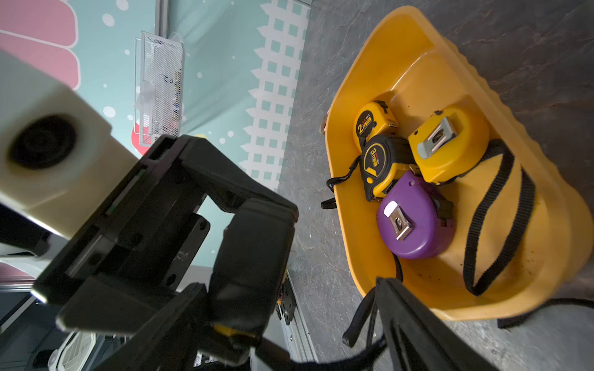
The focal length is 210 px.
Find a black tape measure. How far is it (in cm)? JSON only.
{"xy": [386, 156], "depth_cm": 22.9}
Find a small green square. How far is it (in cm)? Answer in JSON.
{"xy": [294, 28], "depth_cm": 69.9}
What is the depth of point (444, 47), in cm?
15.2
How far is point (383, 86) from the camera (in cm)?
27.4
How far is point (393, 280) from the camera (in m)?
0.093
